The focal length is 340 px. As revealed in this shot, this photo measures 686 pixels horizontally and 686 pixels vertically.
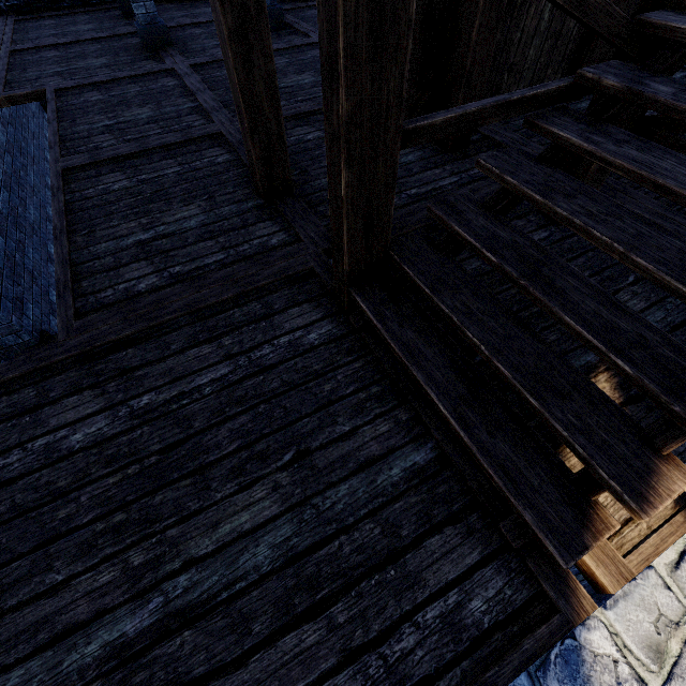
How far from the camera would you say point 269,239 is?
327 centimetres

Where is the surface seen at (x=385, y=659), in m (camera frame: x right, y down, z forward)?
(0.19, 1.40, 1.51)

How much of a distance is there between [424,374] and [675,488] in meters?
1.14

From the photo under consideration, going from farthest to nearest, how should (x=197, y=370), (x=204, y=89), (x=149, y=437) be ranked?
(x=204, y=89), (x=197, y=370), (x=149, y=437)

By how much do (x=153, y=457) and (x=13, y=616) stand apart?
0.87 m

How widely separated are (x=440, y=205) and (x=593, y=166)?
1.58 m

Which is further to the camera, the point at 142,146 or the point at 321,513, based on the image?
the point at 142,146

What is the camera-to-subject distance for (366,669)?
1.50 metres

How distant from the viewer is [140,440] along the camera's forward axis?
2131 mm

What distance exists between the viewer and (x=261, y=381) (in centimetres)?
236

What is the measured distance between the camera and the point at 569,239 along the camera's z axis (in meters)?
3.17

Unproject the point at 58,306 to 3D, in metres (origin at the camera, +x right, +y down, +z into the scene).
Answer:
(-2.30, -0.30, 2.77)

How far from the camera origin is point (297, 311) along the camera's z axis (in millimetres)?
2725

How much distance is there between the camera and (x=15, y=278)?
17.0 feet

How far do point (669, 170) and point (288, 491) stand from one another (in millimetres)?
2621

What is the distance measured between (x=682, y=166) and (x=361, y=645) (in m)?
2.83

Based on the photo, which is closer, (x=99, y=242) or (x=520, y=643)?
(x=520, y=643)

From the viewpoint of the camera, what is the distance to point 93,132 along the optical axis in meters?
4.75

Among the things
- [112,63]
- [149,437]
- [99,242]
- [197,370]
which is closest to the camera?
[149,437]

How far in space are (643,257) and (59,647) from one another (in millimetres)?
3269

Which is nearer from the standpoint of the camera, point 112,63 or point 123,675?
point 123,675

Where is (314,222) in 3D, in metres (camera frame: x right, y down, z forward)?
(-0.28, -1.18, 3.36)

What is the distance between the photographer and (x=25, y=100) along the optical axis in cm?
571
